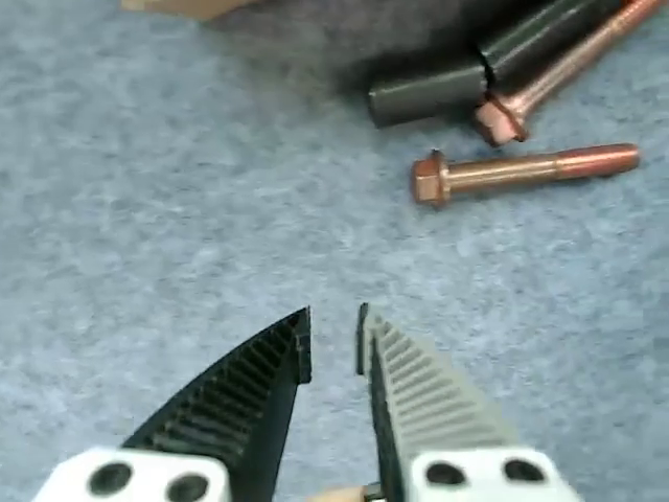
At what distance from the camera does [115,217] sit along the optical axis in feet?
0.538

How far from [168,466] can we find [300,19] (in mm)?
123

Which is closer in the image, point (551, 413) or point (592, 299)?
point (592, 299)

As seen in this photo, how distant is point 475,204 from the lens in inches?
6.29

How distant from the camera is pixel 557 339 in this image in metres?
0.178

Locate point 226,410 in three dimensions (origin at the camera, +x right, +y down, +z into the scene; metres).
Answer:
(-0.020, 0.031, 0.090)

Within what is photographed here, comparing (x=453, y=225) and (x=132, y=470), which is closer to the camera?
(x=132, y=470)

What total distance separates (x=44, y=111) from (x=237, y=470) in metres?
0.135

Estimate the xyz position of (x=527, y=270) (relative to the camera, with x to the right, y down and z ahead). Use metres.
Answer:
(0.069, 0.007, 0.168)

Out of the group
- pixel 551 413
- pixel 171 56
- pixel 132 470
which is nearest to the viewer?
pixel 132 470

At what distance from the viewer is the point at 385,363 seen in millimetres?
102

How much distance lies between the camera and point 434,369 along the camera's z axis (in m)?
0.099

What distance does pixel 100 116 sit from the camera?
0.152 m

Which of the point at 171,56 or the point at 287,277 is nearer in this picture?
the point at 171,56

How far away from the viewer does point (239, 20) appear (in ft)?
0.462

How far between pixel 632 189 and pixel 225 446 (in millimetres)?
149

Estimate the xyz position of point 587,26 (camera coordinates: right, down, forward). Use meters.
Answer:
(0.069, -0.061, 0.129)

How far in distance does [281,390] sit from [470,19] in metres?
0.117

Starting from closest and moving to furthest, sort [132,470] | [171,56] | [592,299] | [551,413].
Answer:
[132,470] → [171,56] → [592,299] → [551,413]

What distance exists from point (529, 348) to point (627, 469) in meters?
0.079

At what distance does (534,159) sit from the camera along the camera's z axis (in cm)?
14.6

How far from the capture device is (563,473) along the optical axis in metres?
0.203

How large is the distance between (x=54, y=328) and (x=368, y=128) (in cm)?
14.1
